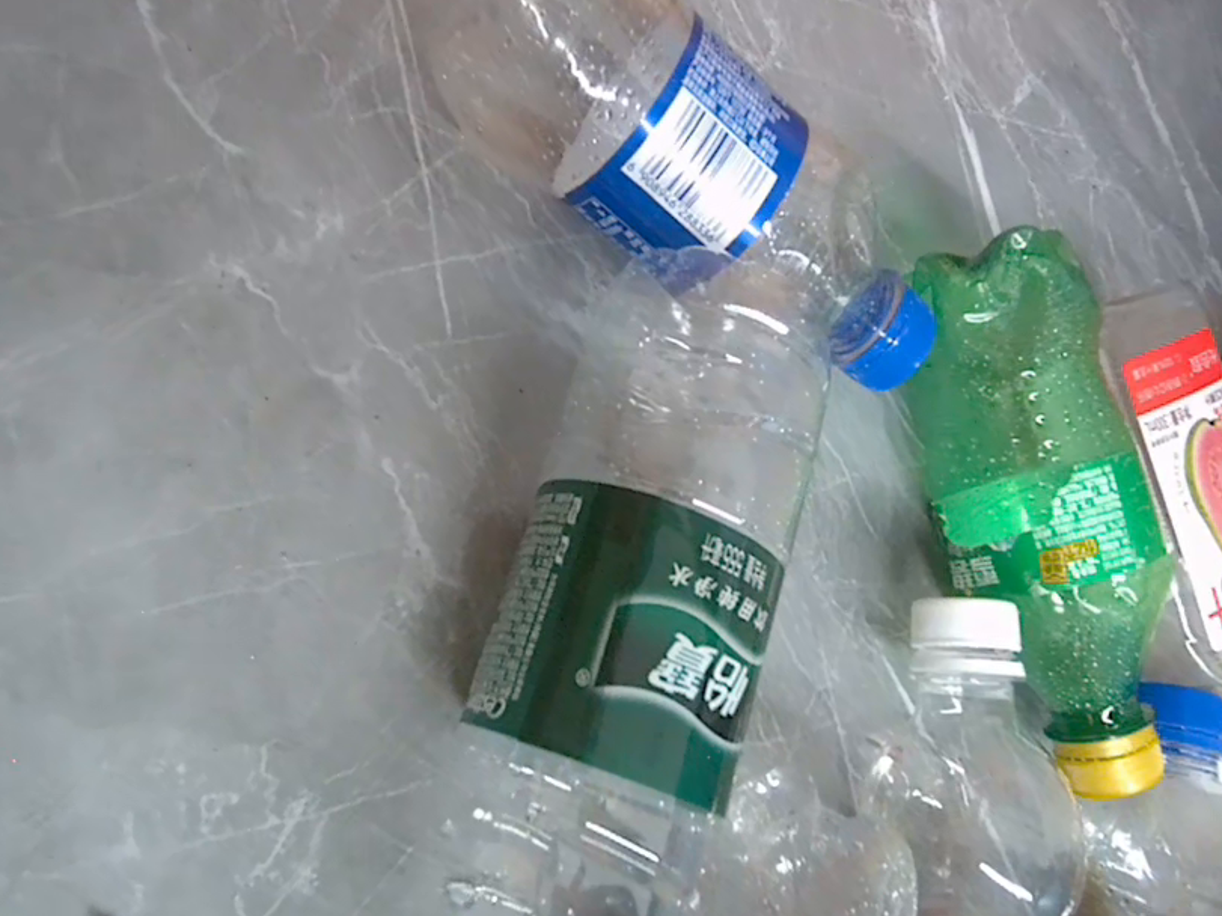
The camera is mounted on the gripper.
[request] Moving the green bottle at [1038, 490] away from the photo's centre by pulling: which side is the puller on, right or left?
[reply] right
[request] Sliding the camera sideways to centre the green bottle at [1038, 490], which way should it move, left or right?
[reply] right
